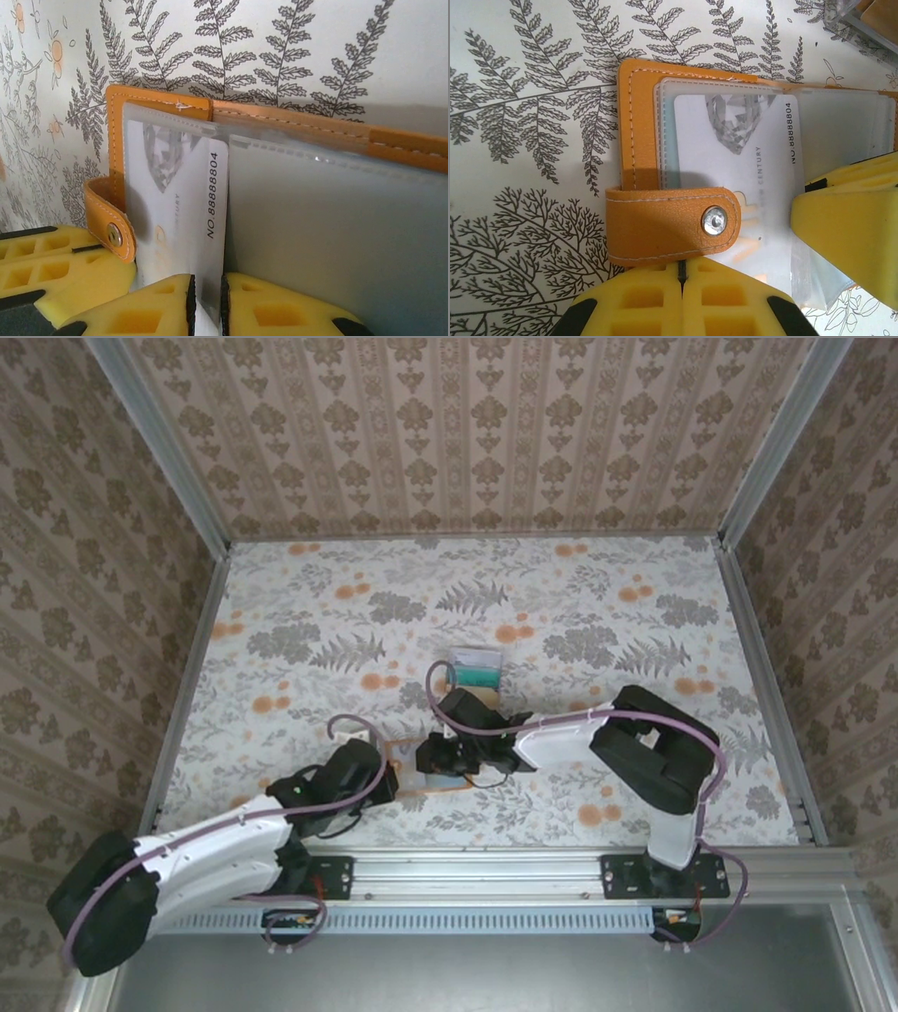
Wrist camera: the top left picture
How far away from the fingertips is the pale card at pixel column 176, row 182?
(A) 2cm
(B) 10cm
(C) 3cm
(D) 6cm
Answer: (C)
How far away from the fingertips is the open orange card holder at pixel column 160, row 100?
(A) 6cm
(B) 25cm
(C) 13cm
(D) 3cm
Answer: (A)
